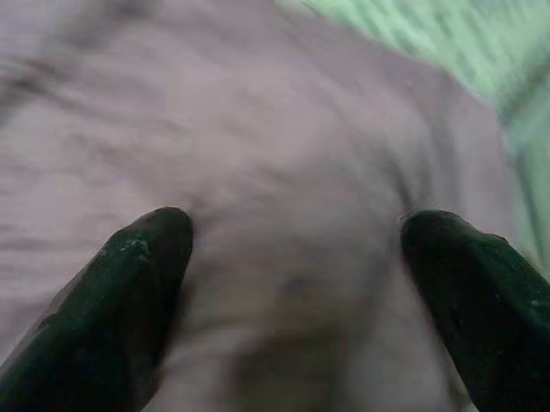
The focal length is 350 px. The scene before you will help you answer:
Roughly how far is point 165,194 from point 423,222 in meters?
0.07

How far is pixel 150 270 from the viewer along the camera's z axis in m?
0.07

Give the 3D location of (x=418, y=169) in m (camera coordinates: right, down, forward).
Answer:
(0.049, -0.013, 0.122)

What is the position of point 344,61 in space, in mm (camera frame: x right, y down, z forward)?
(27, -58, 141)

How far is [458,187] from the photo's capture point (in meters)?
0.12

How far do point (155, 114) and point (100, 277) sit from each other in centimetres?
6.8

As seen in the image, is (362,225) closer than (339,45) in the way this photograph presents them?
Yes

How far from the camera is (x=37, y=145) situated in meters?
0.10

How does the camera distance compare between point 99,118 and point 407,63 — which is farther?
point 407,63

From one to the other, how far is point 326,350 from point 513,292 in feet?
0.15

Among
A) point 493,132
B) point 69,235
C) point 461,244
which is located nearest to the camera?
point 461,244

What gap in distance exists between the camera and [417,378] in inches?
3.49

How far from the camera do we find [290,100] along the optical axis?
11.9 centimetres

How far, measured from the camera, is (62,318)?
0.06m

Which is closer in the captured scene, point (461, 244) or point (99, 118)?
point (461, 244)

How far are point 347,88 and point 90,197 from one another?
0.10 meters

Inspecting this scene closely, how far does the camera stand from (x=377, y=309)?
9.4cm

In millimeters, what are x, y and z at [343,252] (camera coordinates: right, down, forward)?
(18, 13, 98)

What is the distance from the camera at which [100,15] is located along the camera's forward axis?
0.11m

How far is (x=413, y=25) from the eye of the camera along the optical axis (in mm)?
162

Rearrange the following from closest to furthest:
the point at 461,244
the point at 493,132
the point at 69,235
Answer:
the point at 461,244 → the point at 69,235 → the point at 493,132

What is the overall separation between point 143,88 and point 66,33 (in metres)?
0.03
